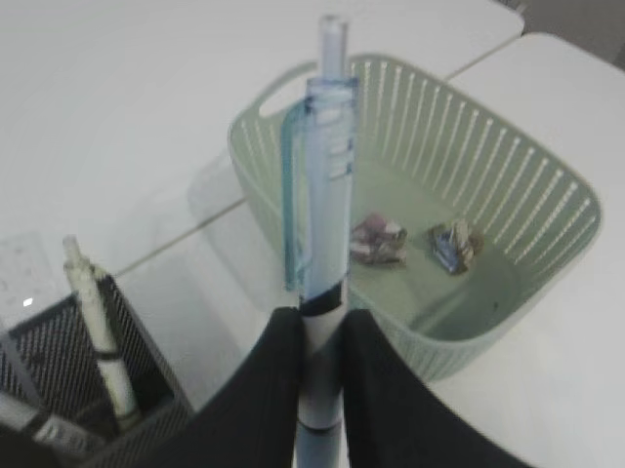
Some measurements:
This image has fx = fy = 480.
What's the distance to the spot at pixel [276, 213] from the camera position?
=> 26.6cm or so.
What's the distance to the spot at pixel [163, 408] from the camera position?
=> 19.3cm or so.
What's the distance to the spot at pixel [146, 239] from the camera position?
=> 37.0cm or so.
